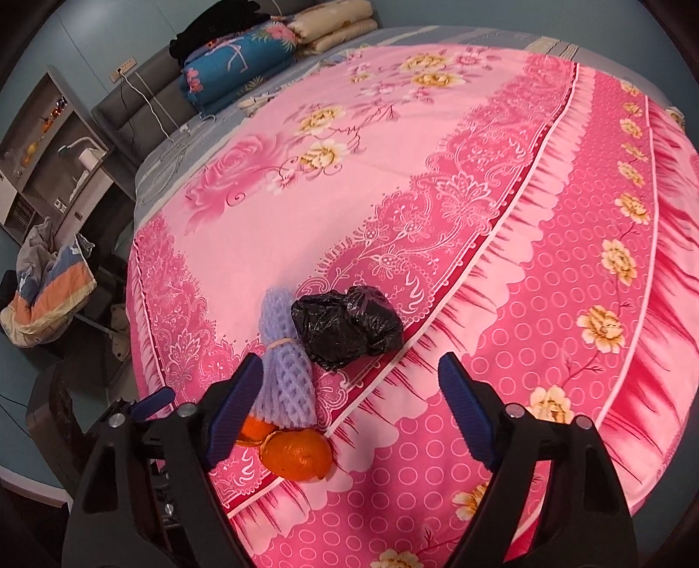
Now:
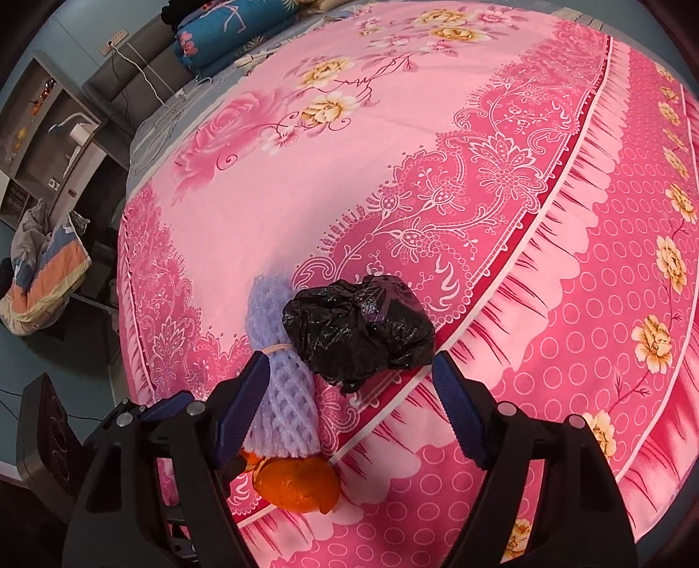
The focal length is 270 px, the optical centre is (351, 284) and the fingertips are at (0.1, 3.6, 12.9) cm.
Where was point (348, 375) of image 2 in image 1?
[338, 353]
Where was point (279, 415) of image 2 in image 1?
[285, 391]
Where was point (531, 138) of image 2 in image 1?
[488, 174]
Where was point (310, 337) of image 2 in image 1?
[310, 325]
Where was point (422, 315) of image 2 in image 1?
[392, 311]
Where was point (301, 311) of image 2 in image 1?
[304, 307]
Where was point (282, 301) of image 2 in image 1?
[288, 305]
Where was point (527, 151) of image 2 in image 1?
[484, 185]
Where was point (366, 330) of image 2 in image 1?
[350, 320]
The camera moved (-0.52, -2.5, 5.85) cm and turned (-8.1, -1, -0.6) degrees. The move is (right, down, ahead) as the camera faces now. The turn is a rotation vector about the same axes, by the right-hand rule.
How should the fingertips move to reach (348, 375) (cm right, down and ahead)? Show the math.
In image 1: (338, 353)
Lens distortion: small
With the camera's turn undone = (338, 353) rotated by (8.1, 1, 0.6) degrees = (342, 313)
Disparity in y = 313 - 375 = -62 px
Pixels from centre = 313 - 284 = 29 px
Depth = (focal length * move down - pixels from centre * move ahead) / disparity = (270 * (-2.5) - 29 * 5.85) / (-62) = (-675 - 169.65) / (-62) = -844.65 / (-62) = 13.6 cm
Right of the camera ~ -0.1 cm
Down from the camera ~ 4.8 cm
From the fingertips = (right, down, depth) - fingertips = (-0.1, 4.8, 13.6) - (0.1, 3.6, 12.9) = (-0.2, 1.2, 0.7) cm
If I closed now, would that point be between the fingertips? maybe
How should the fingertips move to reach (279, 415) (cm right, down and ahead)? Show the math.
In image 1: (285, 391)
Lens distortion: too large to triangulate
Depth ~ 14.0 cm
Right of the camera ~ -4.2 cm
Down from the camera ~ 7.7 cm
From the fingertips = (right, down, depth) - fingertips = (-4.2, 7.7, 14.0) - (0.1, 3.6, 12.9) = (-4.3, 4.1, 1.1) cm
If I closed now, would that point be between the fingertips? no
